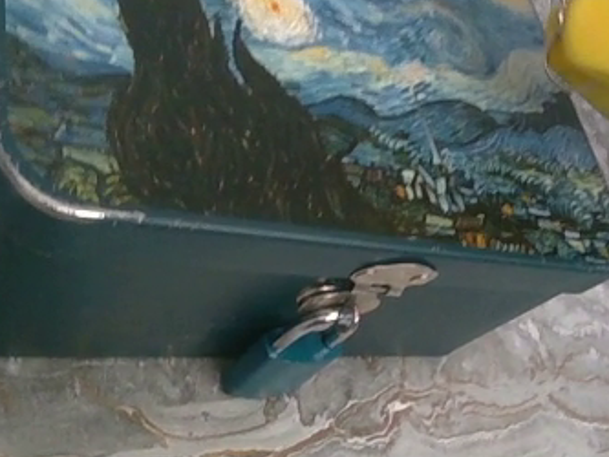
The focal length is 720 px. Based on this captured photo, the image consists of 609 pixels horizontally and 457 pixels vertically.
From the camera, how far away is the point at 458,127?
0.610ft

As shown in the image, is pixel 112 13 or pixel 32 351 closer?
pixel 112 13

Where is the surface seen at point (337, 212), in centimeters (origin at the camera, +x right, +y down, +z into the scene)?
(0.7, -0.3, 14.7)

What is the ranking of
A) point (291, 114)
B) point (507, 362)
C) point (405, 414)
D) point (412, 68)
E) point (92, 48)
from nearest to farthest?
point (92, 48) < point (291, 114) < point (412, 68) < point (405, 414) < point (507, 362)

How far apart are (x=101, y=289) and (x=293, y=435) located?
0.08 metres

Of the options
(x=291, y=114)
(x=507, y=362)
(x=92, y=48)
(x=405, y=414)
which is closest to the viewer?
(x=92, y=48)

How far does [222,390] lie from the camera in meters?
0.20

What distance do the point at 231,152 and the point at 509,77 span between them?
0.11m

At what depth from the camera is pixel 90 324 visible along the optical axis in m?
0.16

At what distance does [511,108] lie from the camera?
0.672 ft

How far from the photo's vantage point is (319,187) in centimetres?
14.7

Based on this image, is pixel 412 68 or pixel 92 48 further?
pixel 412 68

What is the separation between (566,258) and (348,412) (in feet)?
0.26

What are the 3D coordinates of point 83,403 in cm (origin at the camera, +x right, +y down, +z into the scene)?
(-5.5, 4.3, 17.6)

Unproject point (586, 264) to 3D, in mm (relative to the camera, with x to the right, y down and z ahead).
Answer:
(75, 10, 189)

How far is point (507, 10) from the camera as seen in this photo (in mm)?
233

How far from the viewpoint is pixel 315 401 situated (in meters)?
0.21

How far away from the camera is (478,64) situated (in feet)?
0.68

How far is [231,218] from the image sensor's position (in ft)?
0.43

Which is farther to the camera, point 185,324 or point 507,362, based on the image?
point 507,362

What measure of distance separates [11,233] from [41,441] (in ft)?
0.22

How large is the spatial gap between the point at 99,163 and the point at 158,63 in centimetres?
2.8

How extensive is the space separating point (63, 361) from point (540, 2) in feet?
1.23
